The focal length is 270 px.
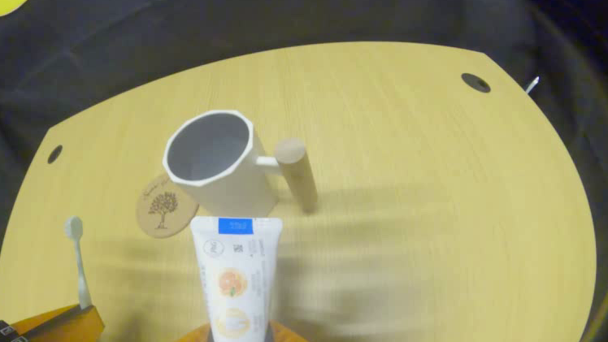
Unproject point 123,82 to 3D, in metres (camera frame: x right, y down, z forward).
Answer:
(-0.417, -0.288, 0.535)

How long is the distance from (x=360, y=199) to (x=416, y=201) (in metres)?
0.060

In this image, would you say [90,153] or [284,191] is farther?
[90,153]

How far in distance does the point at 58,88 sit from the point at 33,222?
0.447 meters

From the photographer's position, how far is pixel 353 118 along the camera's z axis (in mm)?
337

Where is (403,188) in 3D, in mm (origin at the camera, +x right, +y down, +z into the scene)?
(104, 15, 266)

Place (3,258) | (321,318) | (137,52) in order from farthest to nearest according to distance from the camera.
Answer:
(137,52)
(3,258)
(321,318)

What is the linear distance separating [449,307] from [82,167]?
1.795 ft

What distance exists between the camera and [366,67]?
0.423m

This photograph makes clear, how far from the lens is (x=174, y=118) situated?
376mm

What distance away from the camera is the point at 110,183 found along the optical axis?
305mm

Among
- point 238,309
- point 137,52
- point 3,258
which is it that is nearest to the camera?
point 238,309

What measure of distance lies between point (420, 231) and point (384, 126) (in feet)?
0.500

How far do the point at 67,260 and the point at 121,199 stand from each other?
127mm

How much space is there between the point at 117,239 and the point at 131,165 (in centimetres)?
12.8

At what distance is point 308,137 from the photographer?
1.048 feet

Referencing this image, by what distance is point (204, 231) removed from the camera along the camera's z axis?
102mm

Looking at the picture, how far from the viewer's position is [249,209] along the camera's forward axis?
21.9 cm

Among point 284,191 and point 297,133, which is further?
point 297,133

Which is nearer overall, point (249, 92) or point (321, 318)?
point (321, 318)

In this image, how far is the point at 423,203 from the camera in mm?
254

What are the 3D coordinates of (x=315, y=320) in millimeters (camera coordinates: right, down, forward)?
(17, 136, 190)

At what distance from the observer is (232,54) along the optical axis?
0.526 metres
